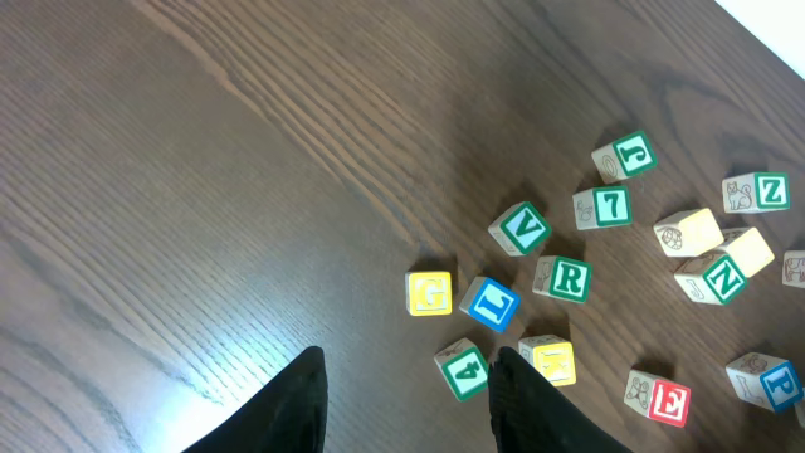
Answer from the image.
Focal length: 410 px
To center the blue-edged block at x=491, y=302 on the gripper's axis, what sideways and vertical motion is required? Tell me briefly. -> Go 6.2 cm to the right and 10.6 cm down.
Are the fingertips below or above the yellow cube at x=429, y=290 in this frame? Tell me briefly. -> In the frame, the fingertips are below the yellow cube at x=429, y=290.
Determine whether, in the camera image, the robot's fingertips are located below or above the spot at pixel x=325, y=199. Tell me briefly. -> In the camera image, the robot's fingertips are below the spot at pixel x=325, y=199.
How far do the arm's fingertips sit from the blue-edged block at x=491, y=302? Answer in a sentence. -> Measured from the fingertips, the blue-edged block at x=491, y=302 is 21.0 cm away.
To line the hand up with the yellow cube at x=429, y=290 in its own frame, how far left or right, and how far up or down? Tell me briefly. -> Go 1.7 cm to the right and 9.6 cm down.
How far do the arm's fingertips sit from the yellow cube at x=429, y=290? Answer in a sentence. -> Measured from the fingertips, the yellow cube at x=429, y=290 is 19.7 cm away.
